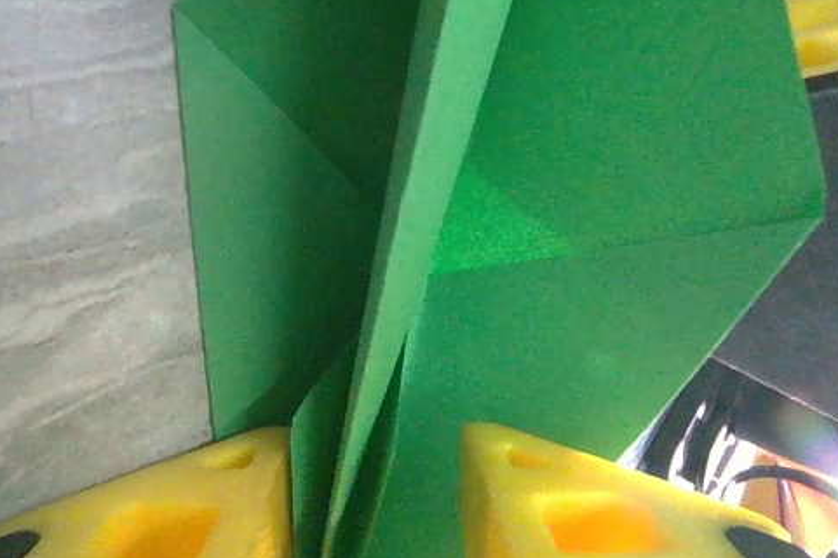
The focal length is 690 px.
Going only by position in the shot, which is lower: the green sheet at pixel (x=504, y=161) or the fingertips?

The fingertips

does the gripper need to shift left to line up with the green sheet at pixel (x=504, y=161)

No

